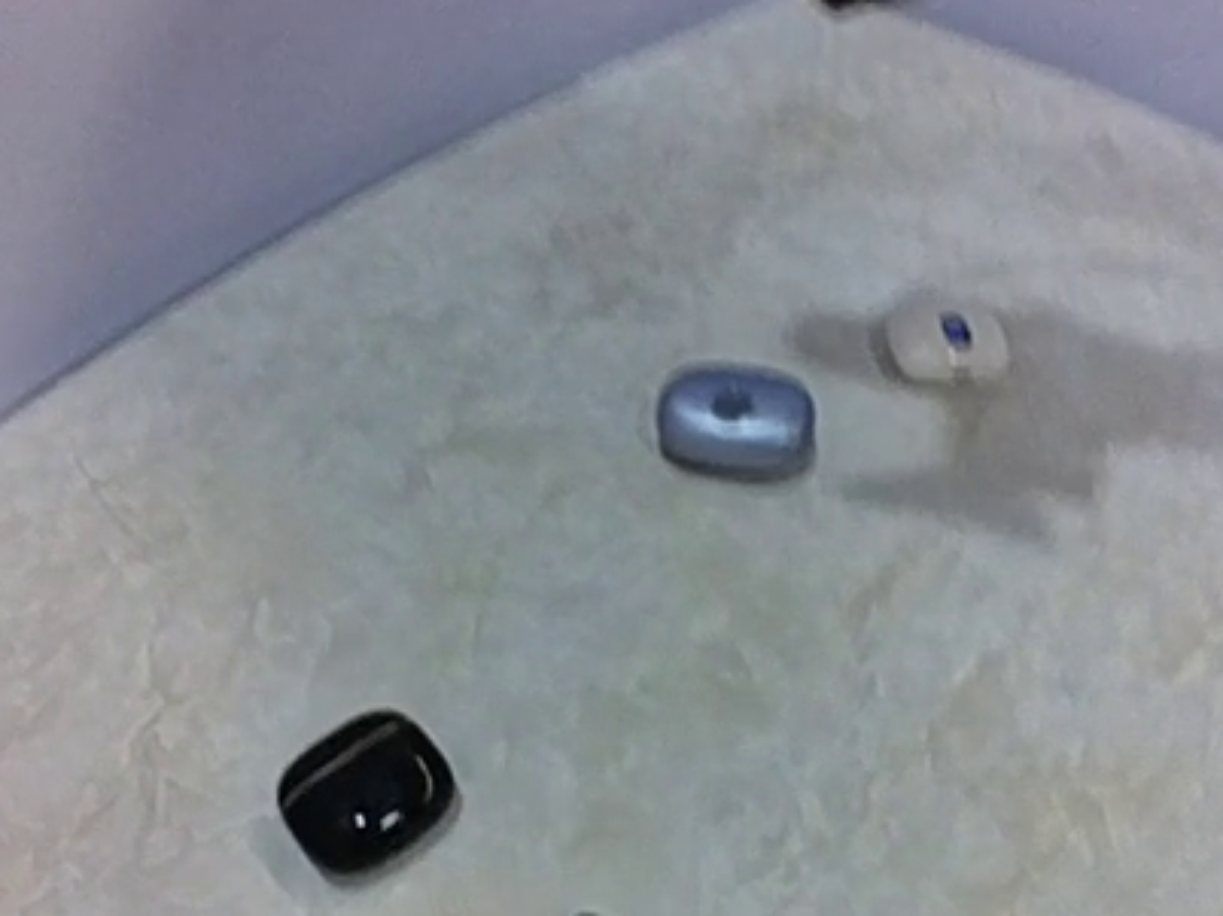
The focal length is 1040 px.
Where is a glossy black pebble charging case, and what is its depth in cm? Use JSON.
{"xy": [369, 789], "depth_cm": 30.8}
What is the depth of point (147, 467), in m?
0.426
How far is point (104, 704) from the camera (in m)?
0.352
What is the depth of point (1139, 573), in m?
0.374
